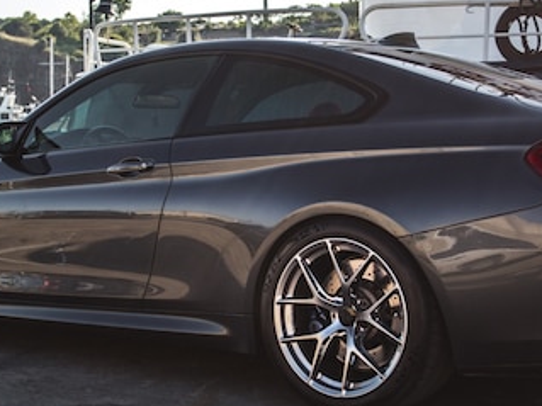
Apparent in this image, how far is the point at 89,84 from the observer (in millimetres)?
4976

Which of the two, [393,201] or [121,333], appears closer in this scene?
[393,201]

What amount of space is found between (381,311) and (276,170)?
70 centimetres

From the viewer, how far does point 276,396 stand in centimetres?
438

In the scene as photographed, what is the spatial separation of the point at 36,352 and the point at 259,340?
59.9 inches

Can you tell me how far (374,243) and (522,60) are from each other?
8.47 m

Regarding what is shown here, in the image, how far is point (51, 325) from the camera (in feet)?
16.1

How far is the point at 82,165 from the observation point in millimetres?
4780

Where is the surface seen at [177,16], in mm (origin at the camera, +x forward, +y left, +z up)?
(12625, 1086, 2173)

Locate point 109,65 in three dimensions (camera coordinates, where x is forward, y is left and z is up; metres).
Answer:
(4.94, 0.73, 0.63)

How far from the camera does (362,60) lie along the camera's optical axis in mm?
4261

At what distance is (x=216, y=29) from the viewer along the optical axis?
1390 cm

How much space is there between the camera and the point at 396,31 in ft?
42.5

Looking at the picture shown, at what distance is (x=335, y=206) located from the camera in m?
3.95

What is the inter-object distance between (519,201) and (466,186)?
20cm

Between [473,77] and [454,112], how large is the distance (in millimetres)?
420

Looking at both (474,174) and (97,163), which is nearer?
(474,174)

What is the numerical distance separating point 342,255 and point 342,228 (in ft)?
0.39

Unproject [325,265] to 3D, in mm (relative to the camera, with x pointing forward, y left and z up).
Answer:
(4075, -205, -236)

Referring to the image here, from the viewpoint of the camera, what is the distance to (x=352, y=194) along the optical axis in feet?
12.9
